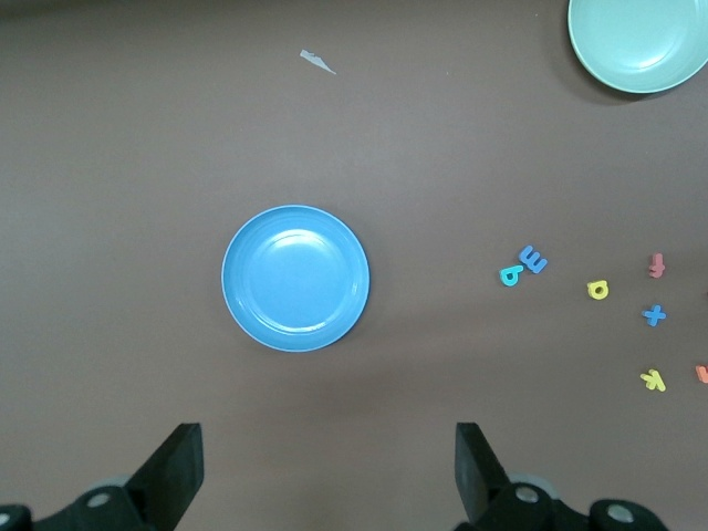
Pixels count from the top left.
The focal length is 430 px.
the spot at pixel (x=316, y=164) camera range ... 0.582 meters.
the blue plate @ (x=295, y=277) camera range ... 0.591 meters.
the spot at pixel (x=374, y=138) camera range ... 0.577 meters.
